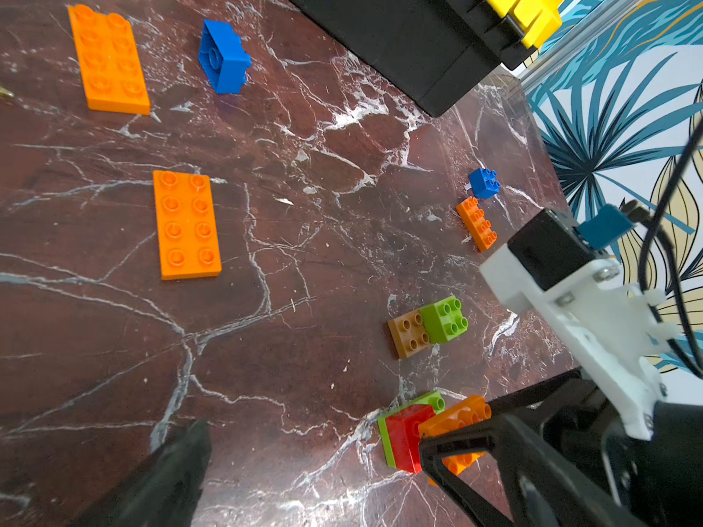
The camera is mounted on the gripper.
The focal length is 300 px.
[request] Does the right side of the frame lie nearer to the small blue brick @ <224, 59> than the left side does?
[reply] no
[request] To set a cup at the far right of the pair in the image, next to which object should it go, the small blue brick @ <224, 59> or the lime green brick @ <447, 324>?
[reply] the lime green brick
